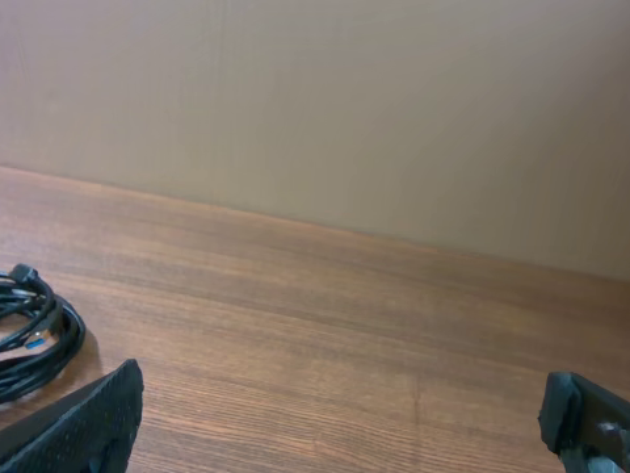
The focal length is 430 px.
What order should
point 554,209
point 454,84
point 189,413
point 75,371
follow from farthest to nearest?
point 554,209 → point 454,84 → point 75,371 → point 189,413

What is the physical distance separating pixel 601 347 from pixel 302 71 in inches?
19.24

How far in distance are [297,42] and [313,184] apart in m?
0.19

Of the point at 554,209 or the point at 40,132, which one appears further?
the point at 40,132

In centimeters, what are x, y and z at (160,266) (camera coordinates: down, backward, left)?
(3.2, -47.6, 16.6)

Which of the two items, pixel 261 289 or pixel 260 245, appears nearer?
pixel 261 289

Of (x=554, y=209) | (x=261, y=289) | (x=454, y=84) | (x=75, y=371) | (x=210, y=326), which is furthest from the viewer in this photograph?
(x=554, y=209)

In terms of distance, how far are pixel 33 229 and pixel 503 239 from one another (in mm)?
612

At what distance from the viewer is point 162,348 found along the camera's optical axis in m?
0.36

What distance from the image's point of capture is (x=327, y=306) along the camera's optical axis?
1.473 ft

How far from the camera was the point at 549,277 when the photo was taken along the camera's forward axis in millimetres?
584

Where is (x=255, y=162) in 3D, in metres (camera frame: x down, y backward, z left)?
(-0.106, -0.617, 0.084)

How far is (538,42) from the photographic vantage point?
507 mm

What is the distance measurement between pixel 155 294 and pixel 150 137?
288mm

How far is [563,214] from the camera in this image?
0.59 meters

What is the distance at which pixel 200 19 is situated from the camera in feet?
1.80

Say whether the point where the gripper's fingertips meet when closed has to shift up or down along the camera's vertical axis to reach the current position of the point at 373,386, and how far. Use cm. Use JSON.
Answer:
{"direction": "down", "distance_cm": 9.1}

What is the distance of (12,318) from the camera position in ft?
1.21

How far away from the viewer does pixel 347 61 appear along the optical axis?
0.55m

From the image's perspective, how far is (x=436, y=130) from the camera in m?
0.57

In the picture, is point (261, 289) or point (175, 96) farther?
point (175, 96)

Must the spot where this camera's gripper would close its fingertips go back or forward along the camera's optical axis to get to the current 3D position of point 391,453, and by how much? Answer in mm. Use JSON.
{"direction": "forward", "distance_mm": 201}

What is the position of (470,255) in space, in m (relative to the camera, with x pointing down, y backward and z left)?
(0.028, -0.614, -0.231)

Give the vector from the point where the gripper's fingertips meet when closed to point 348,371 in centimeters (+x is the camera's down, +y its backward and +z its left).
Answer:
(8.1, -27.1, -2.2)

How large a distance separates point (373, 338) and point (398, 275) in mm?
138

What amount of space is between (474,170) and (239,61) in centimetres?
35.0

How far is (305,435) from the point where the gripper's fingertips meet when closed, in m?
0.23
